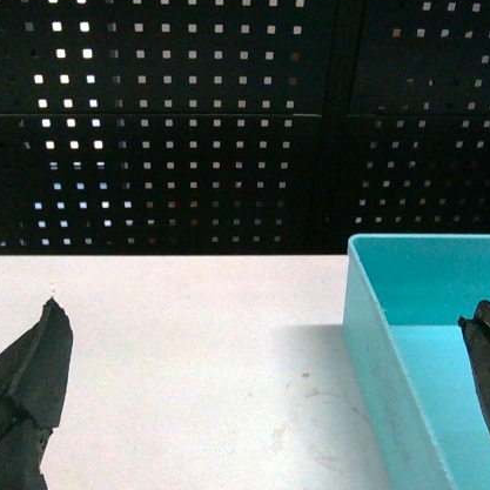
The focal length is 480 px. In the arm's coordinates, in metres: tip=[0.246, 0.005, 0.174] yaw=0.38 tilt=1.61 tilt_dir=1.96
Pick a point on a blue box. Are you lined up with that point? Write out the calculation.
Blue box: pixel (410, 420)
Spot straight below the gripper: below the image
Error right in the image: about 0.098 m
Error up in the image: about 0.106 m
Image right, in the arm's axes = (cos(yaw), sin(yaw)) = (cos(0.38), sin(0.38)) = (0.929, 0.371)
Image up, in the arm's axes = (-sin(yaw), cos(yaw)) = (-0.371, 0.929)
Move = error right * image right + error up * image up = 0.098 * (0.929, 0.371) + 0.106 * (-0.371, 0.929) = (0.052, 0.135) m
Target = tip + move = (0.246, 0.005) + (0.052, 0.135) = (0.298, 0.140) m
Length of the move = sqrt(0.052^2 + 0.135^2) = 0.145 m
Lined up (within 0.02 m)? 0.145 >= 0.02, so no
